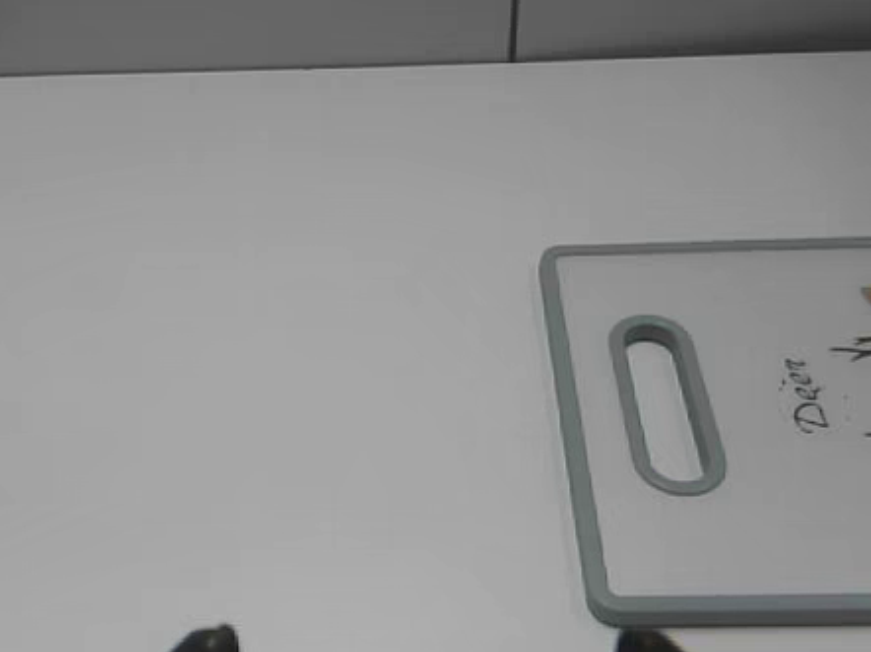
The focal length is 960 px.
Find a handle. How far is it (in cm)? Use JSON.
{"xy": [657, 329], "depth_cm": 48.1}
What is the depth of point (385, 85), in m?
0.645
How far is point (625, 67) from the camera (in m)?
0.649
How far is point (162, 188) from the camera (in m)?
0.580
